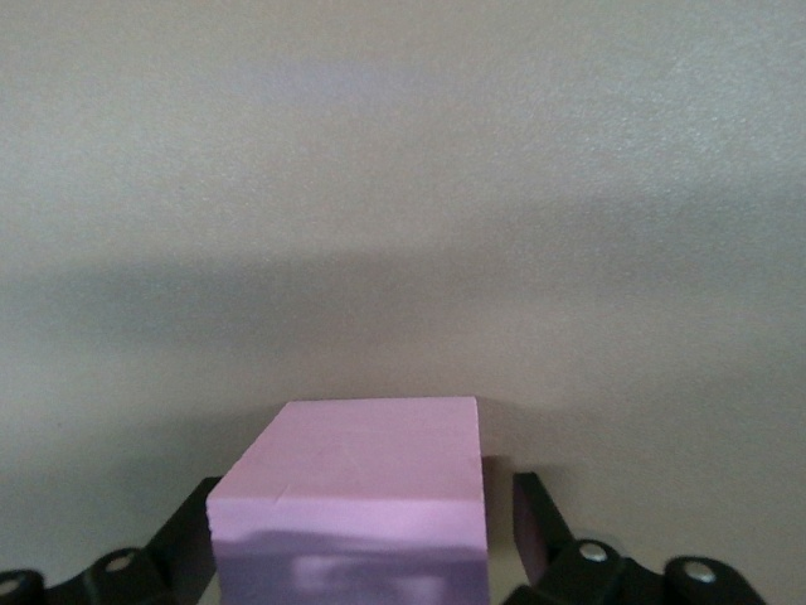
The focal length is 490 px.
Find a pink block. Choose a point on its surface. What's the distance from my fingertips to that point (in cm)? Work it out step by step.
Where the fingertips would meet: pixel (374, 482), depth ≈ 16.4 cm
Pink block: pixel (350, 504), depth ≈ 10.4 cm
Ahead = object depth - fingertip depth = 10.4 - 16.4 = -6.0 cm
Right of the fingertips ≈ -0.1 cm
Down from the fingertips ≈ -1.7 cm
Straight-line distance = √(ahead² + right² + down²) = √((-6.0)² + (-0.1)² + (-1.7)²) = 6.2 cm
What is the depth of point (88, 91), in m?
0.151
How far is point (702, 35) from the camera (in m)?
0.133
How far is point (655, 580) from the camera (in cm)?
10.2
